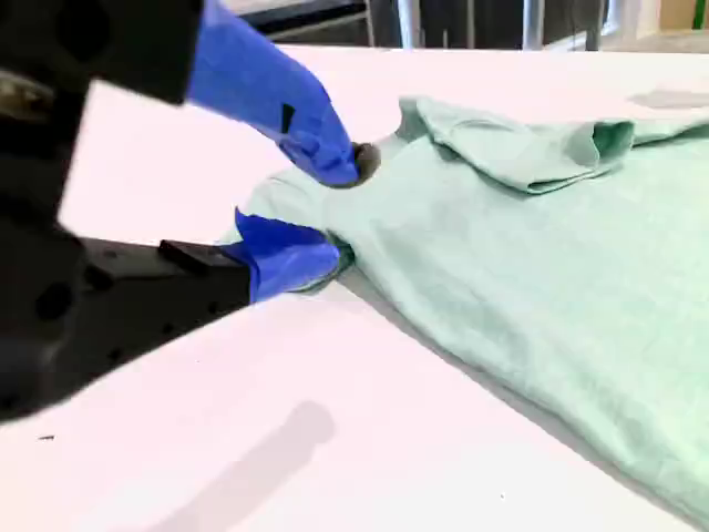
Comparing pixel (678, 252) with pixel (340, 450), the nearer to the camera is pixel (340, 450).
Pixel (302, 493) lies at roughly 11.7cm from the camera.
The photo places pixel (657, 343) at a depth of 13.6cm.
